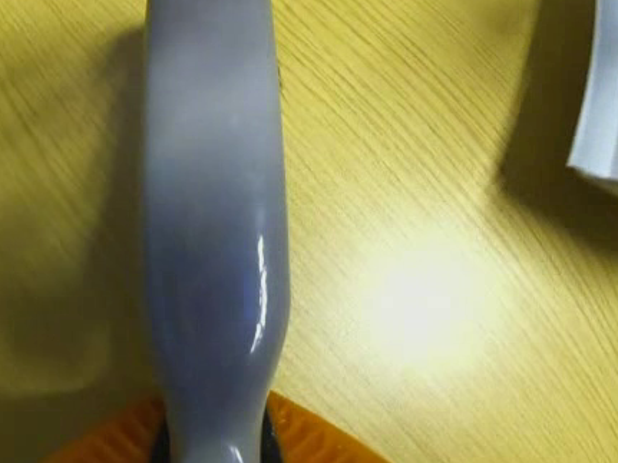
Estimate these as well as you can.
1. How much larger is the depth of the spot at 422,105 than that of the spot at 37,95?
3.7 cm
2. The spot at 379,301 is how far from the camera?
18.0 cm
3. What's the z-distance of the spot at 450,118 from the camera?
19.9 cm
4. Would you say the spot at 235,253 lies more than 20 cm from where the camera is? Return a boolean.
false
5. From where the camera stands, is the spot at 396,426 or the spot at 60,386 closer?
the spot at 60,386
